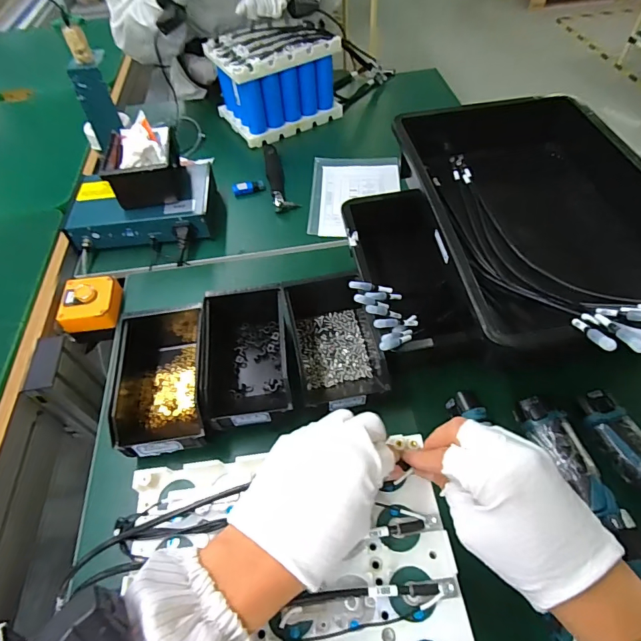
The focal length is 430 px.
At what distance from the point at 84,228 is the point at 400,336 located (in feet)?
1.765

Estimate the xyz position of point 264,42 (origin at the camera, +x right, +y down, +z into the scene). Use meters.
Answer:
(-0.117, -0.576, 0.885)

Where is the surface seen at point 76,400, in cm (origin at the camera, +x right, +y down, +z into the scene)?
(-33.1, 10.9, 57.8)

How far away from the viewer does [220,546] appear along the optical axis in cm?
26.4

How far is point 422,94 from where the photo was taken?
104.7 centimetres

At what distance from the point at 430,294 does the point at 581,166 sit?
309 millimetres

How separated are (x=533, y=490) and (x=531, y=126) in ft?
2.060

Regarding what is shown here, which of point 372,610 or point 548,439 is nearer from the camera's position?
point 372,610

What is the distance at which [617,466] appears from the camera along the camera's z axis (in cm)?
45.4

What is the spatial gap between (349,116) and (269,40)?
0.239 meters

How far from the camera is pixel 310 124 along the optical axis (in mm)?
941

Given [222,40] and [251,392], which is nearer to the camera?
[251,392]

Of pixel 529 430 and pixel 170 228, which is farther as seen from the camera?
pixel 170 228

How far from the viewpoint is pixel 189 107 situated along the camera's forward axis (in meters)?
1.045

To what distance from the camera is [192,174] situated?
784 mm

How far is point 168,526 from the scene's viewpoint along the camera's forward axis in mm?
327

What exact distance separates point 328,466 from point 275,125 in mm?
824

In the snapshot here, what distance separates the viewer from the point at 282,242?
2.387ft

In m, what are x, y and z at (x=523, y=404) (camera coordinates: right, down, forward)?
(0.237, 0.098, 0.498)

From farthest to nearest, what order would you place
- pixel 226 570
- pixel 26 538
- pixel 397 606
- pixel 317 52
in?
pixel 317 52 > pixel 26 538 > pixel 397 606 > pixel 226 570

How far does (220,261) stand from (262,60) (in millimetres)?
417

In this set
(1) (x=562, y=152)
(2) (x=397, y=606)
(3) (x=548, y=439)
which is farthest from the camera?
(1) (x=562, y=152)

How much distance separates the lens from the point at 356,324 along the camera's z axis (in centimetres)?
60.7
